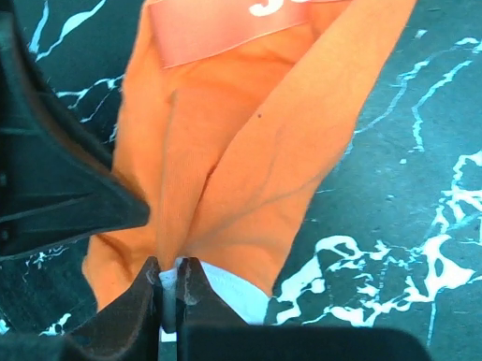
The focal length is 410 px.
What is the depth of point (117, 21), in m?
0.226
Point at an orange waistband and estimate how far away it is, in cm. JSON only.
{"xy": [206, 20], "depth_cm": 19.3}
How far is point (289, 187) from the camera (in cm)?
19.2
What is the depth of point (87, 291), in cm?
26.1
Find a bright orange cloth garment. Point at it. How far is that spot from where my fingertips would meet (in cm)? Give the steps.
Where the fingertips would meet: pixel (173, 266), depth ≈ 14.9 cm
Bright orange cloth garment: pixel (239, 118), depth ≈ 19.9 cm
Forward = object depth − fingertip depth = 19.9 − 14.9 = 5.0 cm
Right of the fingertips ≈ 3.0 cm
Down from the fingertips ≈ -6.7 cm
Total distance = √(forward² + right² + down²) = √(5.0² + 3.0² + (-6.7)²) = 8.9 cm
